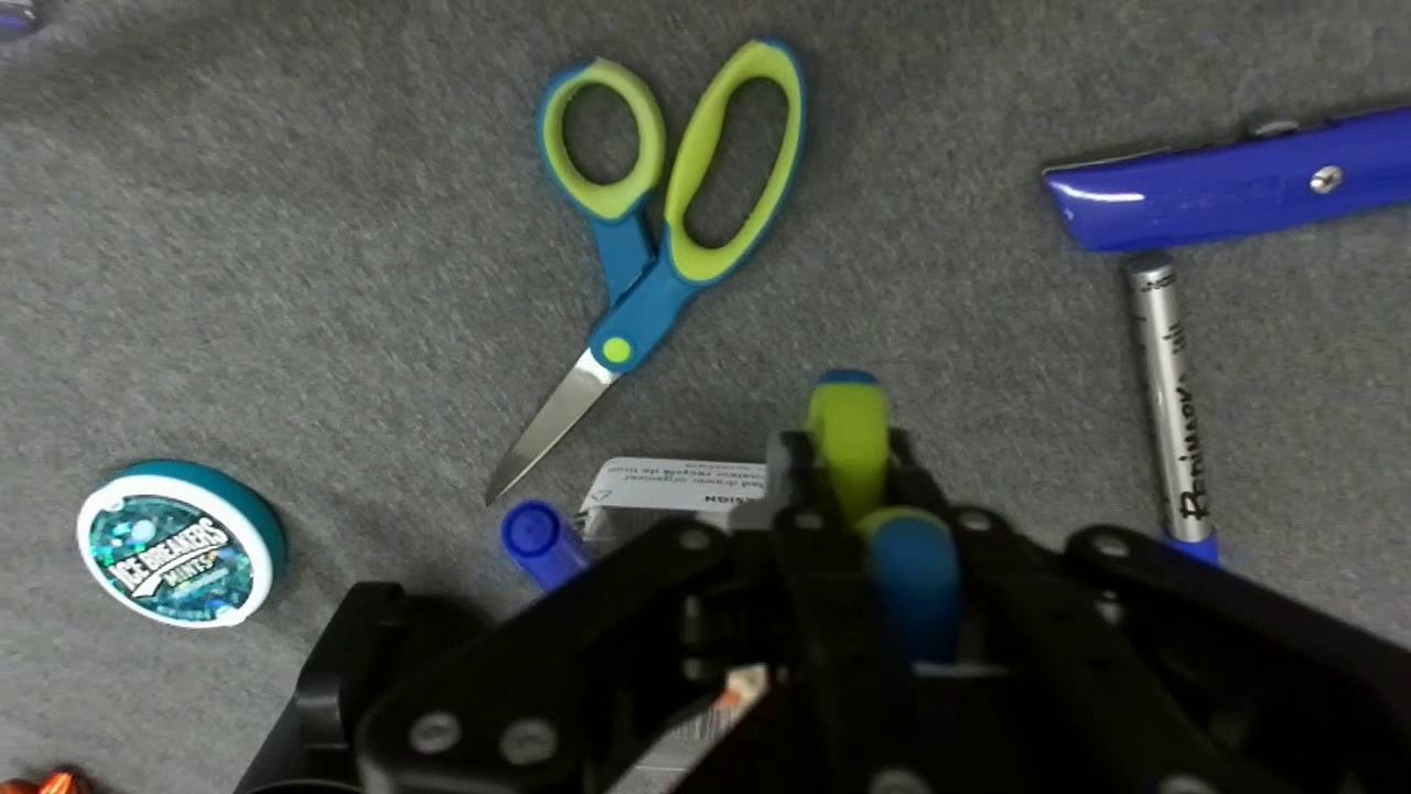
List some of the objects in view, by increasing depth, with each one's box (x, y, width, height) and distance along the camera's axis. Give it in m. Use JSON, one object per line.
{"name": "purple utility knife", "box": [1043, 106, 368, 145], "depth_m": 0.258}
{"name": "silver permanent marker", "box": [1127, 253, 87, 291], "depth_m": 0.284}
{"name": "round mint container", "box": [77, 460, 209, 169], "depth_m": 0.339}

